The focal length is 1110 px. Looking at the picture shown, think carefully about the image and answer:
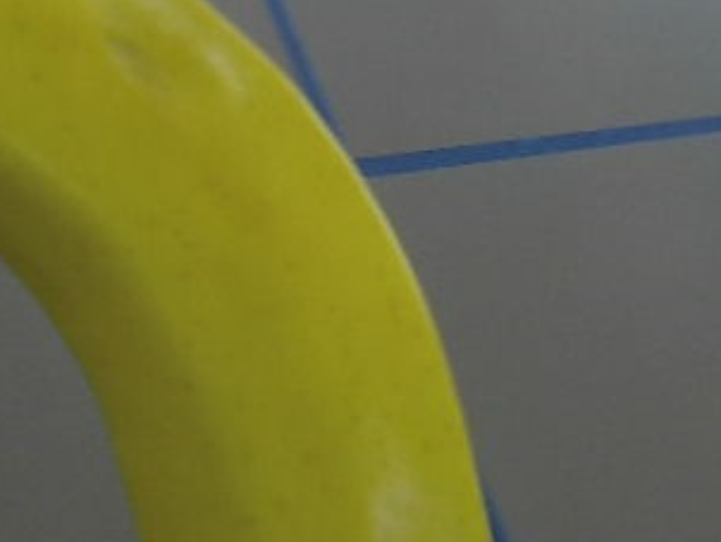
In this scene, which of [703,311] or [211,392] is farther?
[703,311]

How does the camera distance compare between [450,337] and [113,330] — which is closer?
[113,330]

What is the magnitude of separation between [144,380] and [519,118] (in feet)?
1.61

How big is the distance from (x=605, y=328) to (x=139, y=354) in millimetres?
471

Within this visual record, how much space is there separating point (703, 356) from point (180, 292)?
0.53 m

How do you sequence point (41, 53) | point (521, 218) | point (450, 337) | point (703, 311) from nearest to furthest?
point (41, 53), point (450, 337), point (521, 218), point (703, 311)

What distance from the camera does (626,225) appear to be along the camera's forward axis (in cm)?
60.7

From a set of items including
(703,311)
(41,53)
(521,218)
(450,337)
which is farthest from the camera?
(703,311)

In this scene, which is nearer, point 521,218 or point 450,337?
point 450,337

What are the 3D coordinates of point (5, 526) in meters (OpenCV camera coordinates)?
(-0.116, 0.084, 0.356)

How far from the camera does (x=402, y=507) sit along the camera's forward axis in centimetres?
11.9

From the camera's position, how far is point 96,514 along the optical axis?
37.6cm

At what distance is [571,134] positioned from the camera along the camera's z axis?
609 mm

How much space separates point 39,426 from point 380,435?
28.2cm

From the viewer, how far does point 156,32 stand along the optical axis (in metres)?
0.12

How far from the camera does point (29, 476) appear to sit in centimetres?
36.7

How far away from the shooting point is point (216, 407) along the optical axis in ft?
0.38

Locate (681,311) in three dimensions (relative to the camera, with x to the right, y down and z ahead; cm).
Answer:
(16.7, 2.1, 60.5)

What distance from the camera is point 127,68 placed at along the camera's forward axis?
0.371 ft

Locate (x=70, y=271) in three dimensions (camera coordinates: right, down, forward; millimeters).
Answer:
(-31, 0, 115)

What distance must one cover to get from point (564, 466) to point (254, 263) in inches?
16.55

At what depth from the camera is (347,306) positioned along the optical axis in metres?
0.12
